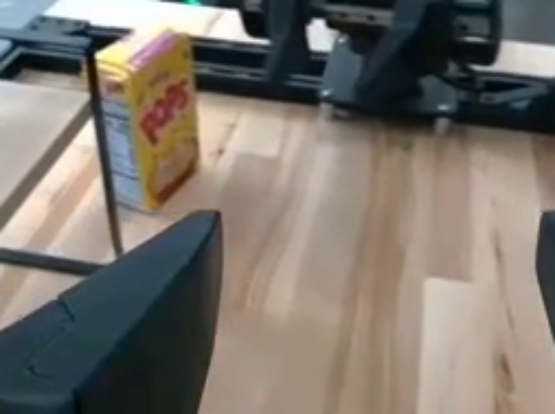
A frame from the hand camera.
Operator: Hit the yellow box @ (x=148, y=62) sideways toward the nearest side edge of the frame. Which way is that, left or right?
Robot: left
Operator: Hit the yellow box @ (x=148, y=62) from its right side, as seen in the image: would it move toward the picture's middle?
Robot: no
